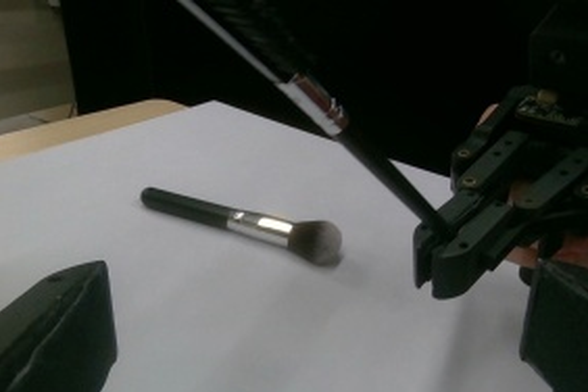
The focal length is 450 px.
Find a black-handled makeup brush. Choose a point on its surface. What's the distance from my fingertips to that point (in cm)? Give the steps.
Where the fingertips would meet: pixel (310, 280), depth ≈ 11.4 cm
Black-handled makeup brush: pixel (309, 238), depth ≈ 33.1 cm
Ahead = object depth - fingertip depth = 33.1 - 11.4 = 21.7 cm
Right of the fingertips ≈ 1.8 cm
Down from the fingertips ≈ -1.6 cm
Total distance = √(ahead² + right² + down²) = √(21.7² + 1.8² + (-1.6)²) = 21.8 cm
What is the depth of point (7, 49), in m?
1.436
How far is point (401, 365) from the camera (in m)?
0.266
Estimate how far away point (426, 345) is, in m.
0.284
